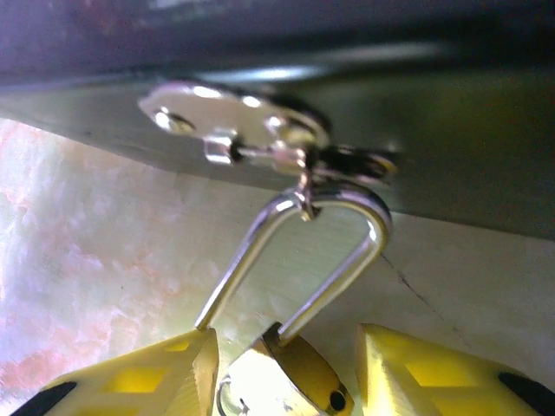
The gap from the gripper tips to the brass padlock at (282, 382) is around 1.2 cm.
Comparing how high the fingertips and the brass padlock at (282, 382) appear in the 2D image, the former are higher.
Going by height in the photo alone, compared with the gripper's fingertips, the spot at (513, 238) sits higher.
